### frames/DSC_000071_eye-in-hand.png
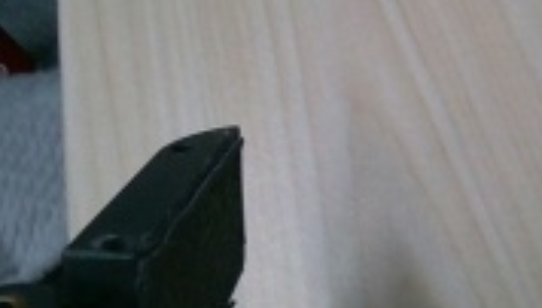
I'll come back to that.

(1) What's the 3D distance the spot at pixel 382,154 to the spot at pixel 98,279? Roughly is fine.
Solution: 8 cm
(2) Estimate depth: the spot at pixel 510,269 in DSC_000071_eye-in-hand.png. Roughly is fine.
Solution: 12 cm
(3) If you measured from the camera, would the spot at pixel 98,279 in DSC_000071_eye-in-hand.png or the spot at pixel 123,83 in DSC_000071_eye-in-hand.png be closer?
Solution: the spot at pixel 98,279 in DSC_000071_eye-in-hand.png
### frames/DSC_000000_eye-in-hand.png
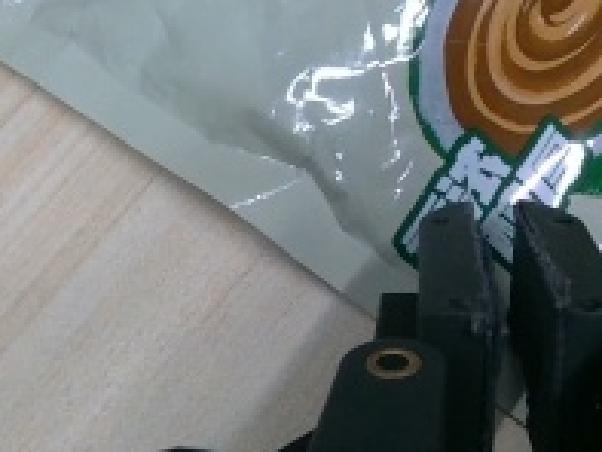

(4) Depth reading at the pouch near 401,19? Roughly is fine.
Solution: 12 cm
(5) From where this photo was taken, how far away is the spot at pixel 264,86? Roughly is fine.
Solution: 12 cm
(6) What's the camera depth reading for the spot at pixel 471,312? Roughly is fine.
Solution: 7 cm
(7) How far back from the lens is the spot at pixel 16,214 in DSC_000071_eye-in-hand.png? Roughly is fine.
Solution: 26 cm
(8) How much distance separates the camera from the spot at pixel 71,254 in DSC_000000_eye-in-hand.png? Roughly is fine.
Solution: 13 cm
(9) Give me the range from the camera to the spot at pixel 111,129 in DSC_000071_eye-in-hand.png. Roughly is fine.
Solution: 16 cm
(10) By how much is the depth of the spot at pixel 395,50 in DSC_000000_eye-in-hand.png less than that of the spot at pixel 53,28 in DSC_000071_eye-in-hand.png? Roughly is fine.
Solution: 99 cm
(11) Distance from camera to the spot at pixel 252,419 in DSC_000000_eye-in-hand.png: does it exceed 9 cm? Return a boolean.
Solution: true
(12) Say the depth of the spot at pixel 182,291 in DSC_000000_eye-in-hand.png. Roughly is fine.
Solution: 12 cm
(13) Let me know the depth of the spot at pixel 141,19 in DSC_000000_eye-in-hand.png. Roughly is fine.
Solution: 14 cm
